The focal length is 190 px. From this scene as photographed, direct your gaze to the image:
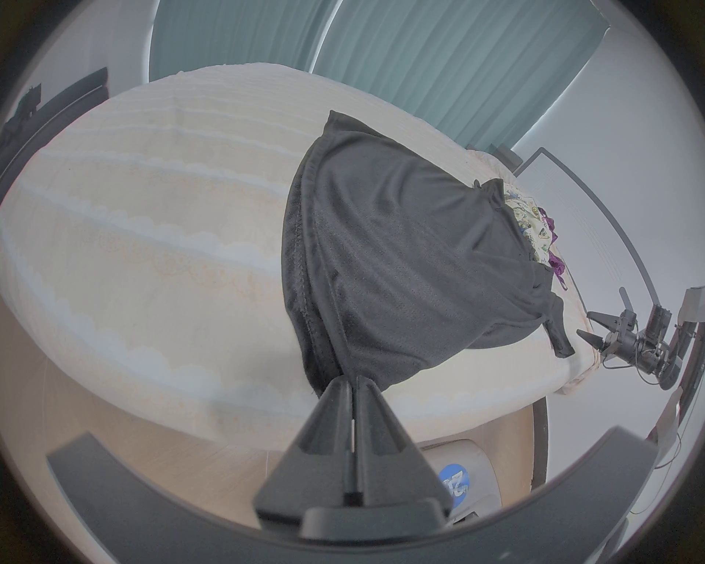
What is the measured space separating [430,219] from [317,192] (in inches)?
5.59

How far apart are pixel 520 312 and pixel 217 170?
378 millimetres

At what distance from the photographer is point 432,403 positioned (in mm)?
114

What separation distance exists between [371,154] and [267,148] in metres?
0.149

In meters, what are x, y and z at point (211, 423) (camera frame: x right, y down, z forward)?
(-0.068, 0.069, 0.066)

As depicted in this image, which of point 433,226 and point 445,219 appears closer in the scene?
point 433,226

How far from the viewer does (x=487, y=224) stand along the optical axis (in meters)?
0.308

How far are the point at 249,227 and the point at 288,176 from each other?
7.8 centimetres

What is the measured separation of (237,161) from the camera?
0.494 ft

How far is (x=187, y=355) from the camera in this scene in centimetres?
7.4

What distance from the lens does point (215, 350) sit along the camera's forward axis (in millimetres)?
81

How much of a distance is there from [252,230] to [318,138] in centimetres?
17.7

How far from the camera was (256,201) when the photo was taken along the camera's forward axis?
0.135 meters

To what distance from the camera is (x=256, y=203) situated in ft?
0.437

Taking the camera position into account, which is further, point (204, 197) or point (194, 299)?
point (204, 197)

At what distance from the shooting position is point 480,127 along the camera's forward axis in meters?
1.155

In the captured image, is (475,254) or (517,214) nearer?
(475,254)

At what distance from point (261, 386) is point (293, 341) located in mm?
29

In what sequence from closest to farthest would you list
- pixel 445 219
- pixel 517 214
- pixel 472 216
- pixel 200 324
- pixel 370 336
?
pixel 200 324, pixel 370 336, pixel 445 219, pixel 472 216, pixel 517 214

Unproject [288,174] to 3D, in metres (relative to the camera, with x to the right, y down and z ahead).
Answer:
(-0.062, -0.104, 0.165)

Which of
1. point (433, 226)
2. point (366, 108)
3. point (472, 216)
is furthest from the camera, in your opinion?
point (366, 108)

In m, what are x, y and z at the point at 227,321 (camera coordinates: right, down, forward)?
(-0.066, 0.021, 0.090)

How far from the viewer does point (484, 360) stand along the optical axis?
0.149 meters
